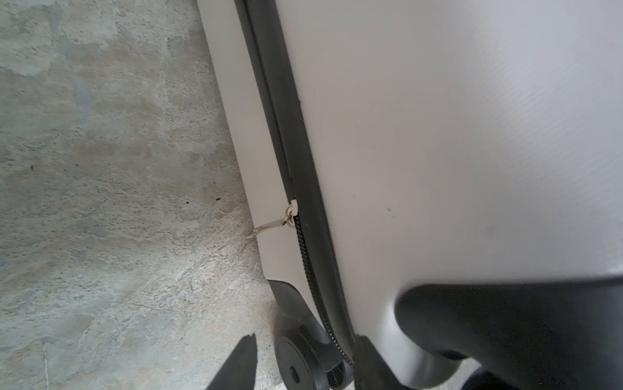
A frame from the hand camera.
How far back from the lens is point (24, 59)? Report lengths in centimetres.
About 16.3 cm

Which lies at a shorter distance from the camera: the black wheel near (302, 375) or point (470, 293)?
Point (470, 293)

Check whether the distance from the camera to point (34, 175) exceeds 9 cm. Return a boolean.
True

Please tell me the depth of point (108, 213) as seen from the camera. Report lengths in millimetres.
About 174 mm

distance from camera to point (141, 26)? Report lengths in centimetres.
About 20.9 cm

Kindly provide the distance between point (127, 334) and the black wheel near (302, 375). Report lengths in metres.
About 0.121 m

